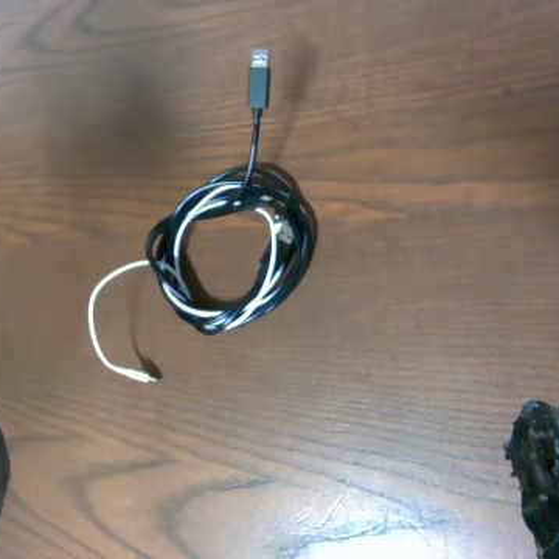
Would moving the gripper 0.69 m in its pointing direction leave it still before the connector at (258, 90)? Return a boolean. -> false
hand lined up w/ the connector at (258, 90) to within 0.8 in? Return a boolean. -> false
